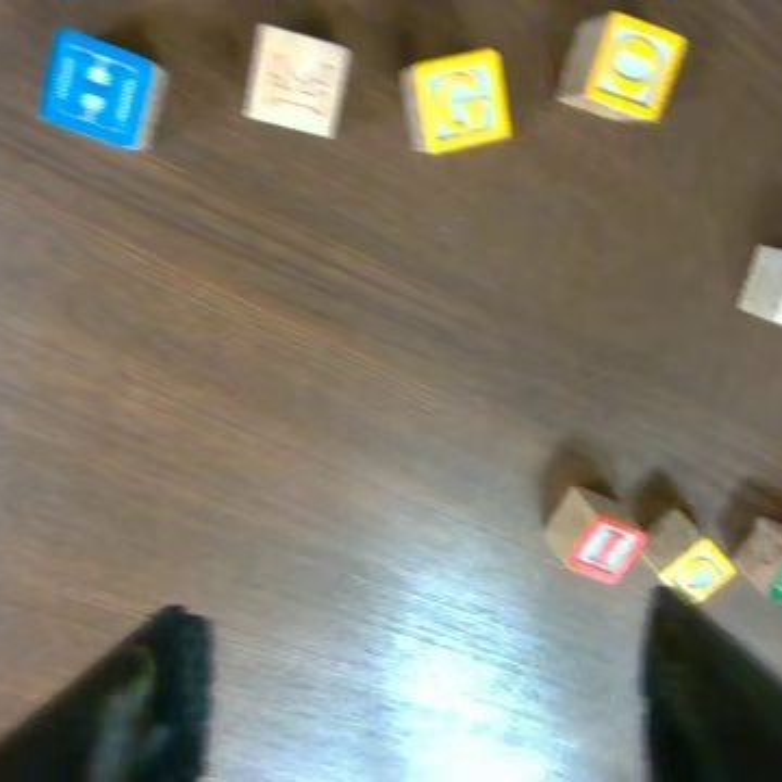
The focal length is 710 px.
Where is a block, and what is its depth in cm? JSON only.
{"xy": [103, 87], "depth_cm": 23.2}
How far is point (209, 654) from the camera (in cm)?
35.0
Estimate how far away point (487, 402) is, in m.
0.33
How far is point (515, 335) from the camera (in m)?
0.32
